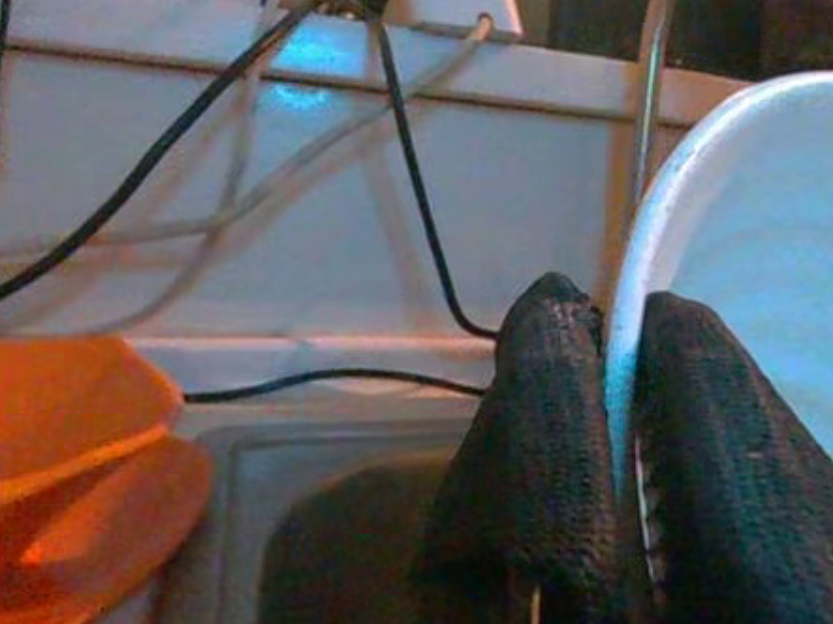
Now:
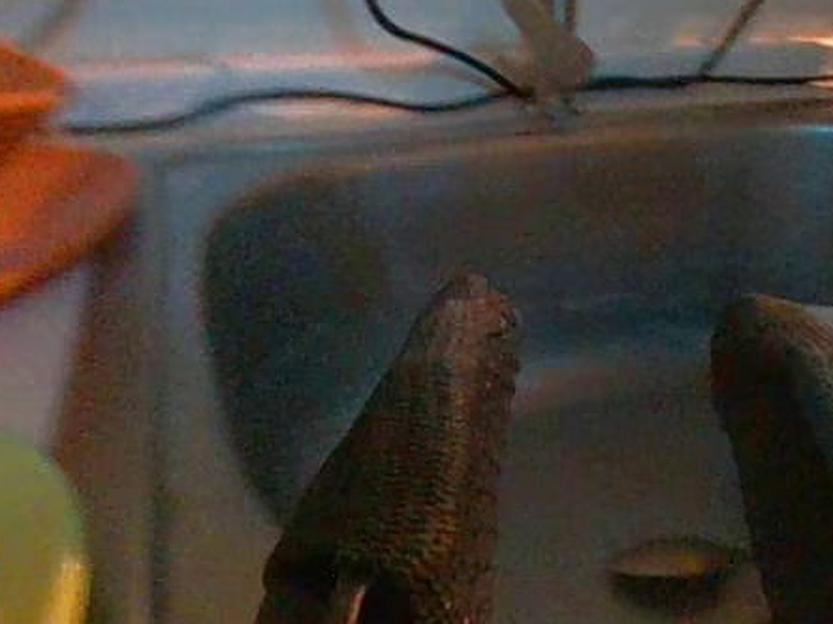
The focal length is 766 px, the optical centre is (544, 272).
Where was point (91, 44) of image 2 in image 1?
[194, 318]
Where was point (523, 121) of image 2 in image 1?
hidden
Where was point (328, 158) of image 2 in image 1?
[393, 448]
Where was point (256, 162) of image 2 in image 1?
[325, 449]
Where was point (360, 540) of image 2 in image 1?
on the gripper
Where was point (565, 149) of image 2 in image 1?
hidden
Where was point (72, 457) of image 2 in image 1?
out of view
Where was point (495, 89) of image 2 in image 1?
hidden
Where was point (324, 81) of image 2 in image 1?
[398, 361]
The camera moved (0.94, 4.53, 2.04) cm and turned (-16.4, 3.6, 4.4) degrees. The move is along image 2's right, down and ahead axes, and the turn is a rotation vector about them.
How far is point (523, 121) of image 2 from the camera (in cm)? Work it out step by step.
Same point in image 1: hidden, so can't triangulate
Depth by eye ≈ 51.4 cm
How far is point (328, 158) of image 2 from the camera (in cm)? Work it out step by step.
Same point in image 1: (393, 448)
Lens distortion: small
Without the rotation = (393, 448) rotated by (16.4, -3.6, -4.4) degrees = (352, 239)
Disparity in y = 239 − 158 = 81 px
Pixels from centre = 239 − 272 = -33 px
Depth = (focal length × move down − pixels from centre × move ahead) ÷ disparity = (766 × 4.53 − (-33) × 2.04) ÷ 81 = (3469.98 − (-67.32)) ÷ 81 = 3537.3 ÷ 81 = 43.7 cm
